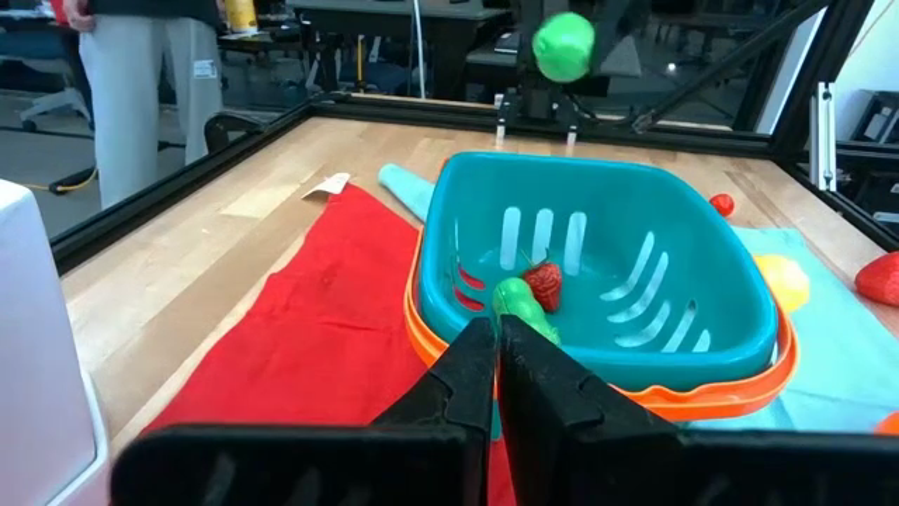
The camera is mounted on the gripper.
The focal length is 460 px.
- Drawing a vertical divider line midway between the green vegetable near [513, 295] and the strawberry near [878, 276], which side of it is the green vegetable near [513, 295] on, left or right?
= left
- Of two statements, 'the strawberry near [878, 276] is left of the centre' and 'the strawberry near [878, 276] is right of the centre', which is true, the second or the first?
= the second
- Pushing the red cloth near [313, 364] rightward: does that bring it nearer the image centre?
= yes
